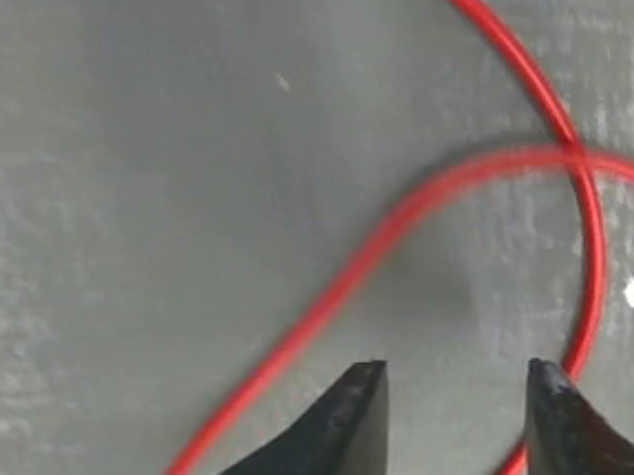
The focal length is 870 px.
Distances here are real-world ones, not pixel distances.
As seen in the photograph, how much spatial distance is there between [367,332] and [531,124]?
0.162 ft

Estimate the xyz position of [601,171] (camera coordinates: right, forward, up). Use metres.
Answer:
(0.053, 0.156, 0.012)

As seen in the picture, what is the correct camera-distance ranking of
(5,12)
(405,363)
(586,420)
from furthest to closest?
(405,363) > (5,12) > (586,420)

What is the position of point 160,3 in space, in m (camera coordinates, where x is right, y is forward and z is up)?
(-0.024, 0.145, 0.037)

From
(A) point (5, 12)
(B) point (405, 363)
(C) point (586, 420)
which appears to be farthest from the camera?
(B) point (405, 363)

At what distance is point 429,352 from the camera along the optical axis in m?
0.166

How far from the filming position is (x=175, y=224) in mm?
157

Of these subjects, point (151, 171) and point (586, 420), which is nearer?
point (586, 420)

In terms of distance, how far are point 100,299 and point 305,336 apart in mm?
37

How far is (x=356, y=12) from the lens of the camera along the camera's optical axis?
0.146 metres

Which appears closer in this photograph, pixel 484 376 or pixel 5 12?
pixel 5 12

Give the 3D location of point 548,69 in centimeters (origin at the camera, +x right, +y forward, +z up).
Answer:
(4.1, 15.0, 3.0)

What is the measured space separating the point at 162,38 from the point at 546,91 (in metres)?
0.065

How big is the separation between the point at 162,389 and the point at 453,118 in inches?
2.92

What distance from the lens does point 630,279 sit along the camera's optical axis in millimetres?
163

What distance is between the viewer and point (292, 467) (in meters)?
0.098

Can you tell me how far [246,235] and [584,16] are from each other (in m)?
0.071

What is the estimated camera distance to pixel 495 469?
0.577 feet

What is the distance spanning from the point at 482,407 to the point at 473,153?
52 millimetres

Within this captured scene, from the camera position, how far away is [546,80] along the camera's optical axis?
5.92 inches

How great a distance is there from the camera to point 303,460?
9.9 centimetres

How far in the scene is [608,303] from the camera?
0.540 feet
